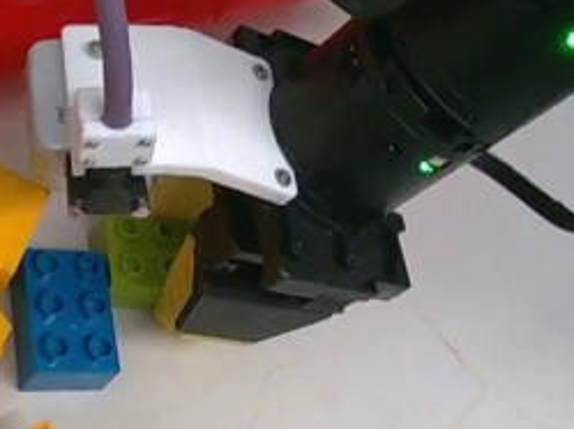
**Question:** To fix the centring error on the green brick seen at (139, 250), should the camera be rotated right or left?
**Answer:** left

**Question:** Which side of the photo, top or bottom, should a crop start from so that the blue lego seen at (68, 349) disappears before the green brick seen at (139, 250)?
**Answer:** bottom

